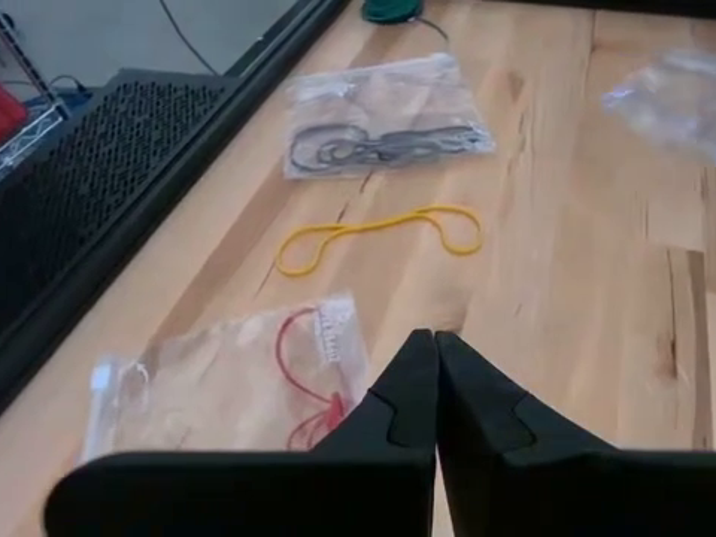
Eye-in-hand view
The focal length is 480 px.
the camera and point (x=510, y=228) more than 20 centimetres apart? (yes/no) yes
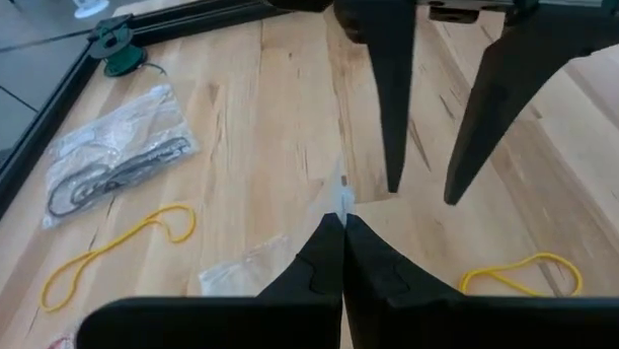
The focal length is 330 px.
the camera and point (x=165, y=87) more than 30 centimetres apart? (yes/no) yes
